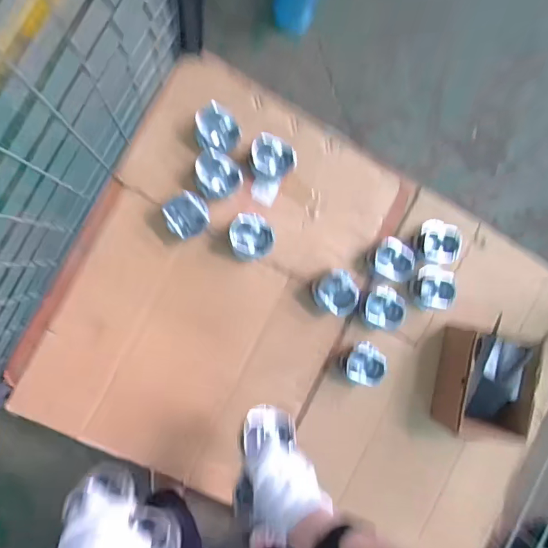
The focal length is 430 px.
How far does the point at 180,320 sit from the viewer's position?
0.773 meters

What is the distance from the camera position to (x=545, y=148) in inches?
41.99

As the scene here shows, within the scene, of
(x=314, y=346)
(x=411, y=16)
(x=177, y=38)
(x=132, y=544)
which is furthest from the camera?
(x=411, y=16)

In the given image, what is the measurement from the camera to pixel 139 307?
2.479 feet

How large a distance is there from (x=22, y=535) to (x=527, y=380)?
3.532ft

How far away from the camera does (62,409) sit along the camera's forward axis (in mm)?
733

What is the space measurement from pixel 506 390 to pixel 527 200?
20.35 inches

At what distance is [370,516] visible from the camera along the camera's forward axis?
2.653 feet

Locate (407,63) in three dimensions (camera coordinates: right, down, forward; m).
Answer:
(0.302, -0.475, 0.977)

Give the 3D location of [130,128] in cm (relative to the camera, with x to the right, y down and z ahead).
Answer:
(-23.9, -24.1, 71.8)

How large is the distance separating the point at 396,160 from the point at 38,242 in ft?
2.690

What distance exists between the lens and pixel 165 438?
0.761 m

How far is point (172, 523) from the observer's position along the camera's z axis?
0.555m

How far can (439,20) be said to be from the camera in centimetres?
93.9

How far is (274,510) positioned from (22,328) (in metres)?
0.507

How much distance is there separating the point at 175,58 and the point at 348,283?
1.604 feet

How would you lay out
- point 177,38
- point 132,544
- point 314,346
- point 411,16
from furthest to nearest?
1. point 411,16
2. point 314,346
3. point 177,38
4. point 132,544

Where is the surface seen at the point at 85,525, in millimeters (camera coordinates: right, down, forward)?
(-210, 281, 482)

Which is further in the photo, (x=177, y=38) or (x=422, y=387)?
(x=422, y=387)

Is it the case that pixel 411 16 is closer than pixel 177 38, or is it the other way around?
pixel 177 38

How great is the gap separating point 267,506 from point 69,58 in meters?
0.528

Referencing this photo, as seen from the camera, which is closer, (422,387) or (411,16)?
(422,387)

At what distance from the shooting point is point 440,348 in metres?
0.843
